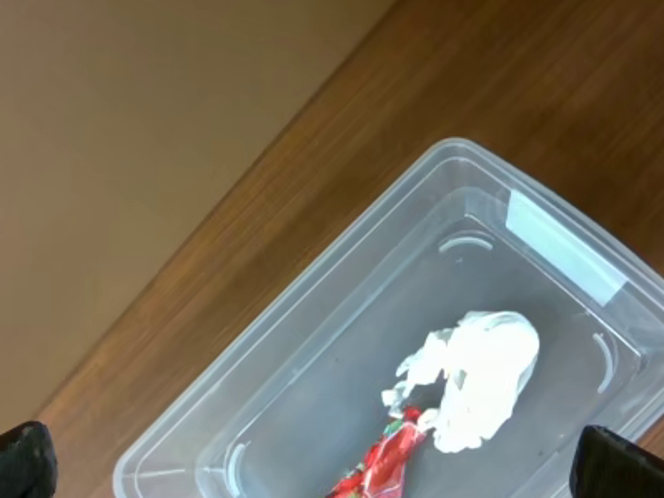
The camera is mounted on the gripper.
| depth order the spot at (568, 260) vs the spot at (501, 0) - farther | the spot at (501, 0) |
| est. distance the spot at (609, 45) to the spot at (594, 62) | 0.02 m |
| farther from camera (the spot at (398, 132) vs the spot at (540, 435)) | the spot at (398, 132) |
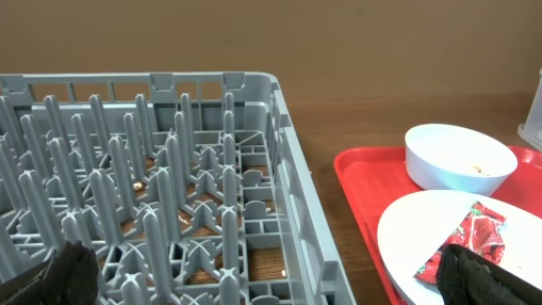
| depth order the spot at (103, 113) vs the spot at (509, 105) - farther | the spot at (509, 105) |
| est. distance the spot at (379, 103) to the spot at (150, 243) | 0.51 m |
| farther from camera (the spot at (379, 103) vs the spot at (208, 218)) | the spot at (379, 103) |
